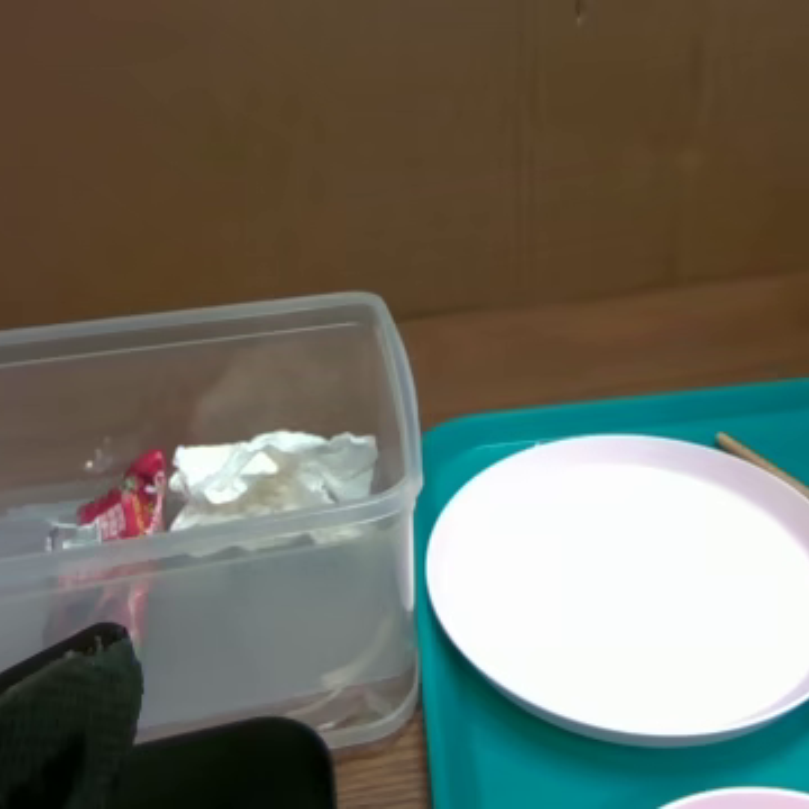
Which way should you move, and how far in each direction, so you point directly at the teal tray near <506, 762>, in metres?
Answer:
right by 0.006, then down by 0.161
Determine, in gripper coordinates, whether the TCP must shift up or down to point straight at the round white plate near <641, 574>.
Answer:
down
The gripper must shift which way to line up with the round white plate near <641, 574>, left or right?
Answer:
right
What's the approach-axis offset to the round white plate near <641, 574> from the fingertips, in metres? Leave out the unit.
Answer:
0.200
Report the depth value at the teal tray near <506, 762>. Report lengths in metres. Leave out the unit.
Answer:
0.265
